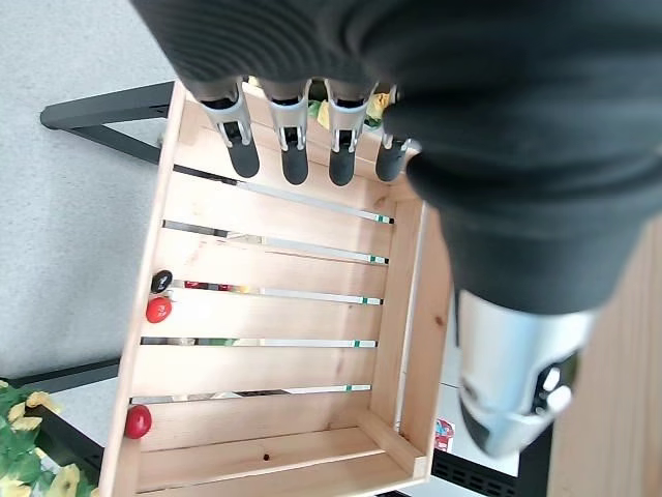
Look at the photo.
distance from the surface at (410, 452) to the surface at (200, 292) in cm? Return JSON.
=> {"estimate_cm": 31.1}
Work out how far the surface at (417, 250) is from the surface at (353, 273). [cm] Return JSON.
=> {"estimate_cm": 9.5}
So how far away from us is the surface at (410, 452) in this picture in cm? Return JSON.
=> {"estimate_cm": 38.8}
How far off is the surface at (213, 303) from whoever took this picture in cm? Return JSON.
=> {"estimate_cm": 37.9}
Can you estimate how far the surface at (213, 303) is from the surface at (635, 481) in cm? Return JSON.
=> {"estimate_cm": 36.8}
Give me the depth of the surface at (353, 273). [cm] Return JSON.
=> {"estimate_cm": 46.4}
